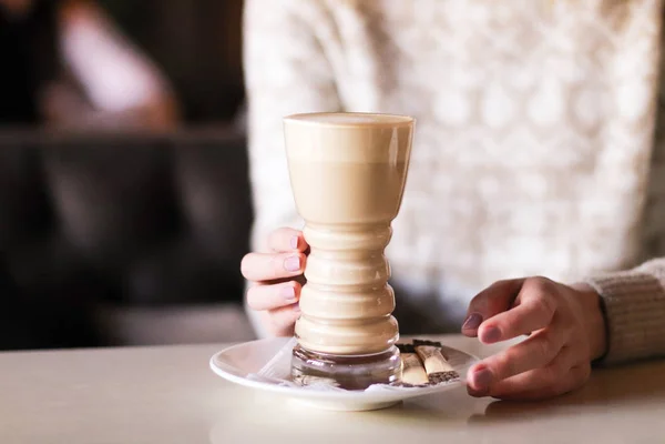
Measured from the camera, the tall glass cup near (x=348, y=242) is 81.8 centimeters away.
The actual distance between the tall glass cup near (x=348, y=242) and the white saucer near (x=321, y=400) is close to 9.1 centimeters.
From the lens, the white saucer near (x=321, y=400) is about 80.7 centimeters away.
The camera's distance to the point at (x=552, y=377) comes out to 86.6 centimeters.
